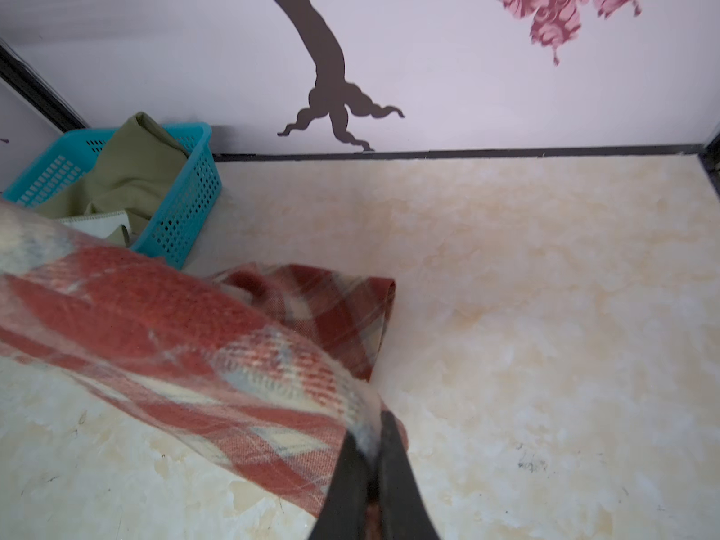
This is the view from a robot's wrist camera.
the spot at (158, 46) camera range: 20.1 inches
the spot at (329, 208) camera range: 20.3 inches
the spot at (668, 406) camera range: 11.7 inches
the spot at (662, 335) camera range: 12.8 inches
